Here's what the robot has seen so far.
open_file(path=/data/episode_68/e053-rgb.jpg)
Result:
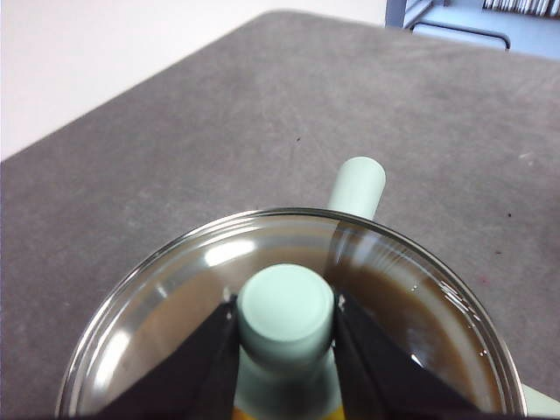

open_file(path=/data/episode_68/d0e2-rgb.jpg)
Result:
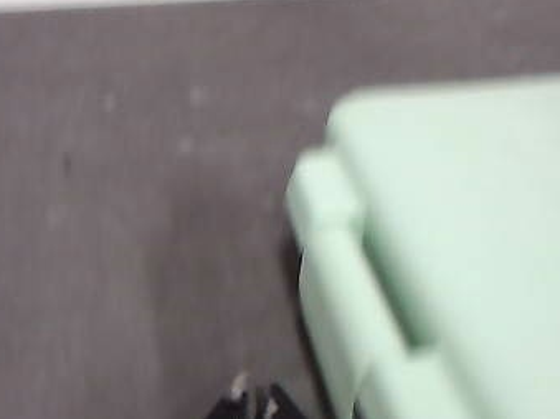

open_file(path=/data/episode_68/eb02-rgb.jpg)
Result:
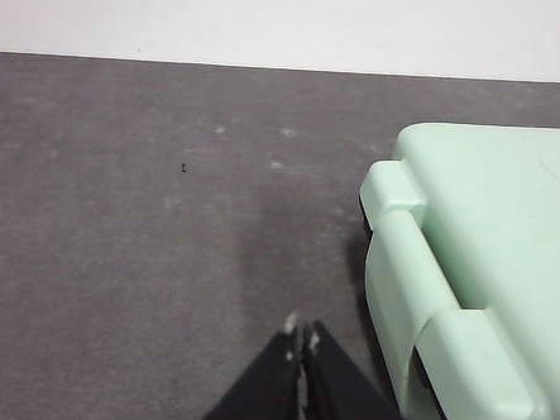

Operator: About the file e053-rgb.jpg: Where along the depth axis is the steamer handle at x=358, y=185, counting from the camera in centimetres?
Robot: 24.9
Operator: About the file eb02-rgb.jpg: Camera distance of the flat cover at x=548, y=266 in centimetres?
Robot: 22.4
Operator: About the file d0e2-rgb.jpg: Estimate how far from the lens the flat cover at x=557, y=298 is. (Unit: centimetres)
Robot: 24.6
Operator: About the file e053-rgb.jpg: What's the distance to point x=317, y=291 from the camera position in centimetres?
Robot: 11.8
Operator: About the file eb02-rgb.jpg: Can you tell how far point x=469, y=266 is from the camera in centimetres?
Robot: 23.2
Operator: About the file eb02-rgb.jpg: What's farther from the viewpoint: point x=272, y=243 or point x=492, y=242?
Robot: point x=272, y=243
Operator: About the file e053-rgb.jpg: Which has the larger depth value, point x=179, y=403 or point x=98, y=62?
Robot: point x=98, y=62
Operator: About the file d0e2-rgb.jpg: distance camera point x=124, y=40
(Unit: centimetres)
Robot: 61.3
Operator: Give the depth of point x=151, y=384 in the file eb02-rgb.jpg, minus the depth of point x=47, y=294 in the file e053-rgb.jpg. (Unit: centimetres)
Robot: -6.9
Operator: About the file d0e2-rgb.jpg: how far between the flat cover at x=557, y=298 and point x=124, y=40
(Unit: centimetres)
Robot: 45.7
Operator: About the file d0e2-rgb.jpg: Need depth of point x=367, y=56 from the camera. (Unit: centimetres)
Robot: 60.1
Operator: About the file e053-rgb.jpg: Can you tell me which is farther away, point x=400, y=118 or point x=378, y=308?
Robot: point x=400, y=118
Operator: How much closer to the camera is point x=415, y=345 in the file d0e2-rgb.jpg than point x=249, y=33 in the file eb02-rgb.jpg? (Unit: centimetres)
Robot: 42.6
